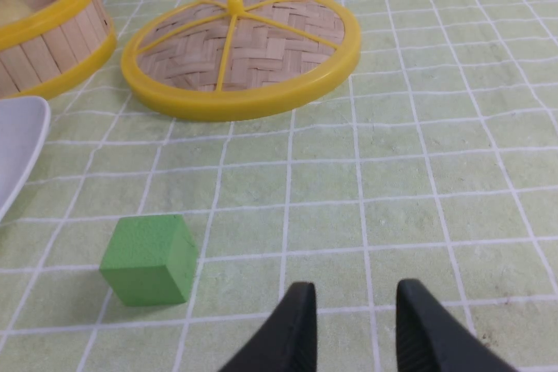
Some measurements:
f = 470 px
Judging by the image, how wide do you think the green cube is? 0.053 meters
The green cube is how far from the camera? 0.239 meters
